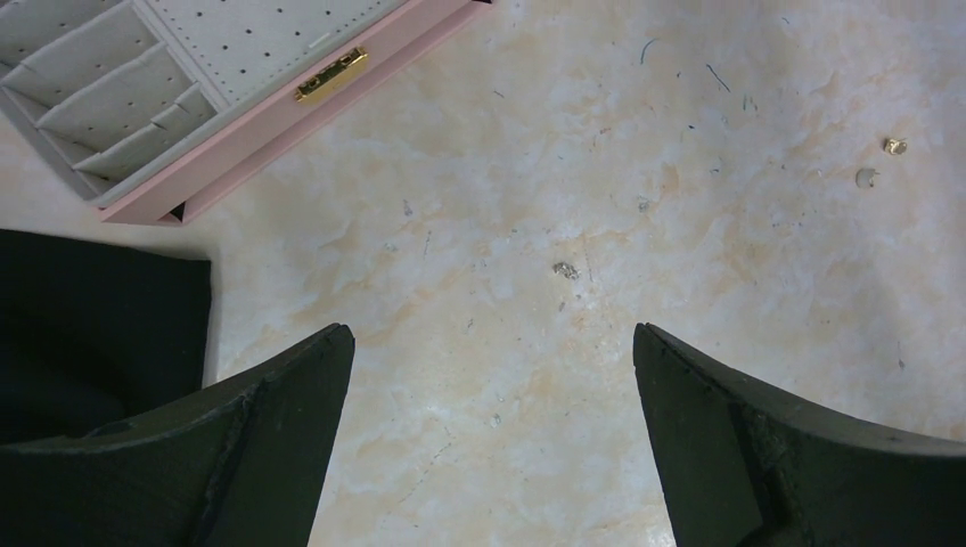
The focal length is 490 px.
Q1. my fingertips and the pink hinged box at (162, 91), less than 40 cm apart?
A1. yes

